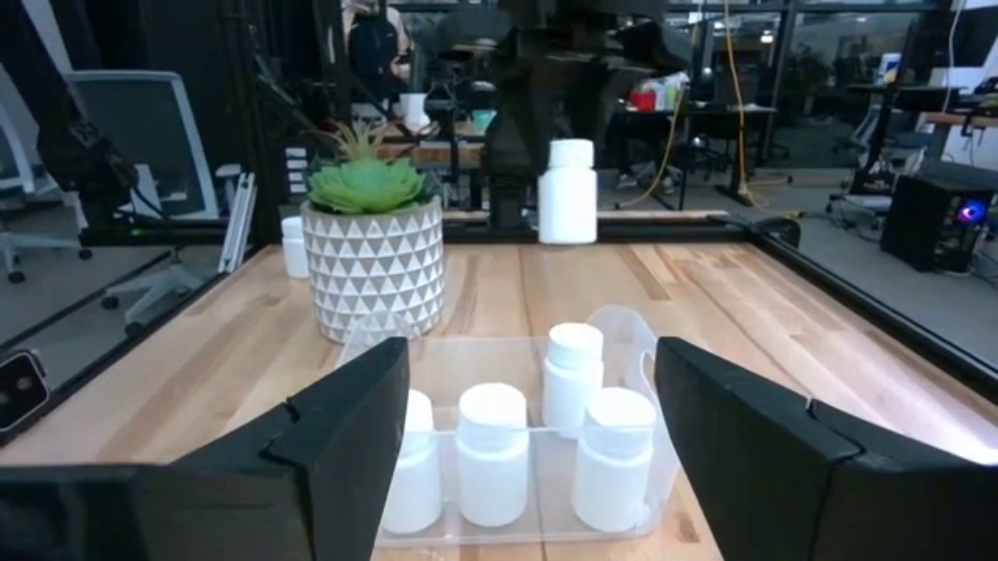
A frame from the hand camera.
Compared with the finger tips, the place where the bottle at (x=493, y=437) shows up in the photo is lower.
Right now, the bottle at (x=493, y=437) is 15.1 centimeters from the gripper tips.
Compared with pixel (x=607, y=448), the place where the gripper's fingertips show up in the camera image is higher.
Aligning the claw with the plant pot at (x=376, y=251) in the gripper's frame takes 11.5 centimeters to the left and 7.4 centimeters down.
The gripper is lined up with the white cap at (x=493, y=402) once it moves 1.3 centimeters to the left and 9.6 centimeters down.
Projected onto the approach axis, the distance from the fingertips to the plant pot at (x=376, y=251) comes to 32.2 centimeters.
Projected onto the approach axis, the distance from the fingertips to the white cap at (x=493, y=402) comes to 12.9 centimeters.
